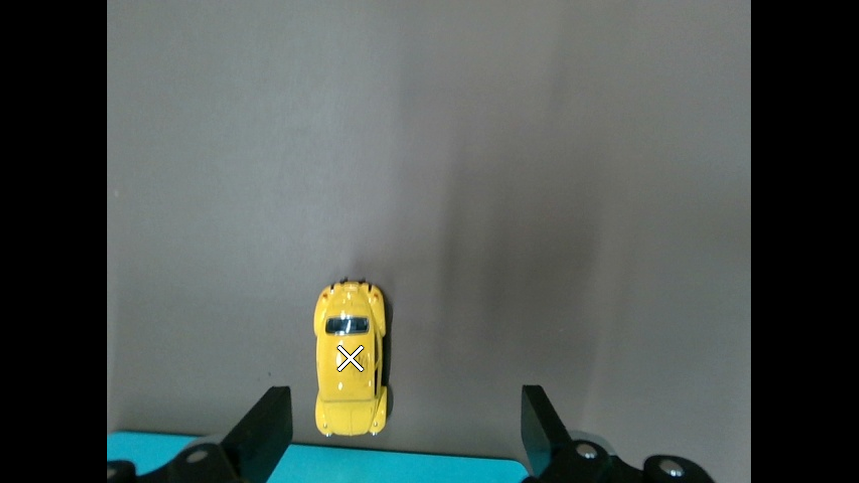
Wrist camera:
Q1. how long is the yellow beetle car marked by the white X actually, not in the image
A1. 10.0 centimetres.

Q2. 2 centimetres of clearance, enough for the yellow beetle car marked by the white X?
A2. No.

